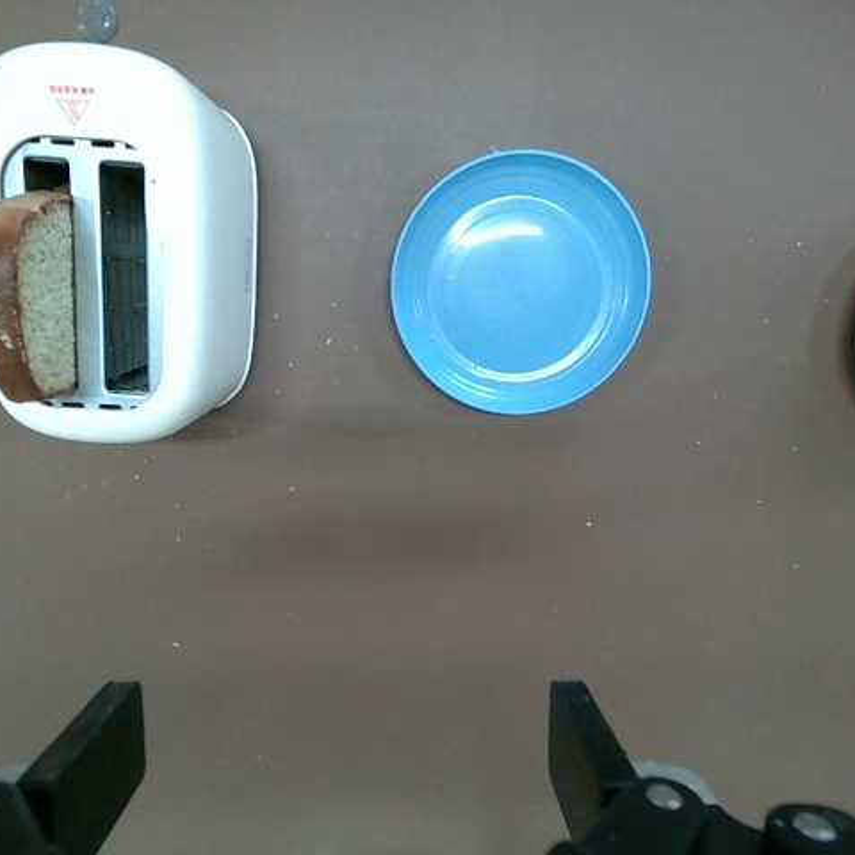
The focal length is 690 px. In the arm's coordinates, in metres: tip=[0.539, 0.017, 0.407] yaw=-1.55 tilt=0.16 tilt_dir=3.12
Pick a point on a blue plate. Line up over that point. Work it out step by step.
Blue plate: at (522, 262)
Where the gripper would land: (382, 387)
Error right in the picture ≈ 0.112 m
Error up in the picture ≈ 0.096 m
Picture right, in the arm's axes = (cos(yaw), sin(yaw)) = (cos(-1.55), sin(-1.55)) = (0.021, -1.000)
Picture up, in the arm's axes = (-sin(yaw), cos(yaw)) = (1.000, 0.021)
Move = error right · picture right + error up · picture up = 0.112 · (0.021, -1.000) + 0.096 · (1.000, 0.021) = (0.098, -0.110) m
Target = tip + move = (0.539, 0.017) + (0.098, -0.110) = (0.637, -0.093) m
Distance to move = √(0.098² + (-0.110)²) = 0.147 m
Lined up to begin with (within 0.02 m)? 0.147 ≥ 0.02, so no
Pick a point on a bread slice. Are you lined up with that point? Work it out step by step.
Bread slice: at (24, 236)
Where the gripper would land: (382, 387)
Error right in the picture ≈ -0.163 m
Error up in the picture ≈ 0.115 m
Picture right, in the arm's axes = (cos(yaw), sin(yaw)) = (cos(-1.55), sin(-1.55)) = (0.021, -1.000)
Picture up, in the arm's axes = (-sin(yaw), cos(yaw)) = (1.000, 0.021)
Move = error right · picture right + error up · picture up = -0.163 · (0.021, -1.000) + 0.115 · (1.000, 0.021) = (0.112, 0.165) m
Target = tip + move = (0.539, 0.017) + (0.112, 0.165) = (0.651, 0.182) m
Distance to move = √(0.112² + 0.165²) = 0.199 m
Lined up (within 0.02 m)? 0.199 ≥ 0.02, so no
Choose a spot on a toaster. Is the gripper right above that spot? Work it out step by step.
Toaster: at (98, 120)
Where the gripper would land: (382, 387)
Error right in the picture ≈ -0.144 m
Error up in the picture ≈ 0.177 m
Picture right, in the arm's axes = (cos(yaw), sin(yaw)) = (cos(-1.55), sin(-1.55)) = (0.021, -1.000)
Picture up, in the arm's axes = (-sin(yaw), cos(yaw)) = (1.000, 0.021)
Move = error right · picture right + error up · picture up = -0.144 · (0.021, -1.000) + 0.177 · (1.000, 0.021) = (0.174, 0.148) m
Target = tip + move = (0.539, 0.017) + (0.174, 0.148) = (0.713, 0.165) m
Distance to move = √(0.174² + 0.148²) = 0.228 m
Lined up (within 0.02 m)? 0.228 ≥ 0.02, so no
